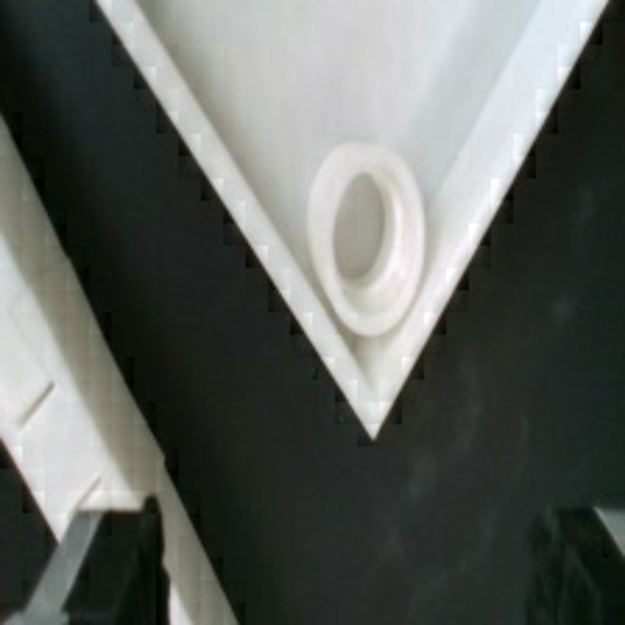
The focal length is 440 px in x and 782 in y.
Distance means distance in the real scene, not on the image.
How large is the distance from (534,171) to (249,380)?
11.5cm

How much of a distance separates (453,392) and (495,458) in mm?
26

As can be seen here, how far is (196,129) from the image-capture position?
11.9 centimetres

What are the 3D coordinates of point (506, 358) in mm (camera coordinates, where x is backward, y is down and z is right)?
(-175, 11, 75)

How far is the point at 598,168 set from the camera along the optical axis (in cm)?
17.2

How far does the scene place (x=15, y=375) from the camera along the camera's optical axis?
11.9 centimetres

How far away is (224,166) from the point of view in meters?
0.122

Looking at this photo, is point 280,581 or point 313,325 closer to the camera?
point 313,325

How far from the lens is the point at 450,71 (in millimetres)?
155

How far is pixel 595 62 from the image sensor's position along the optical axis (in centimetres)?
16.7

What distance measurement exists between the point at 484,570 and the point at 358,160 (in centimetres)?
11.8

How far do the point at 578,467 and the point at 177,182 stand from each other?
0.174 m

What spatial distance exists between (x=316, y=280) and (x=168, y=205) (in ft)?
0.169

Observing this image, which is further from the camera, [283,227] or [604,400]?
[604,400]

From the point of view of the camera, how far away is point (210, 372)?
155 mm

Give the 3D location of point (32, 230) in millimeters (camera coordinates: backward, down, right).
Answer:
(-130, -13, -84)

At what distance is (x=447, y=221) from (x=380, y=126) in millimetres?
30

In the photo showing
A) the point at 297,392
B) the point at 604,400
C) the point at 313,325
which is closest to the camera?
the point at 313,325

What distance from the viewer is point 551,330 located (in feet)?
0.581

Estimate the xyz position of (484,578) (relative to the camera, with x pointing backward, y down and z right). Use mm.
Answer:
(-185, 64, 70)

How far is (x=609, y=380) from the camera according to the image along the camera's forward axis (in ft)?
0.607

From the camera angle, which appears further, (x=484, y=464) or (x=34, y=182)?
(x=484, y=464)

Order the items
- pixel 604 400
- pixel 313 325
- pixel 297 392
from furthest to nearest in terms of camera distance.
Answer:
pixel 604 400 > pixel 297 392 > pixel 313 325
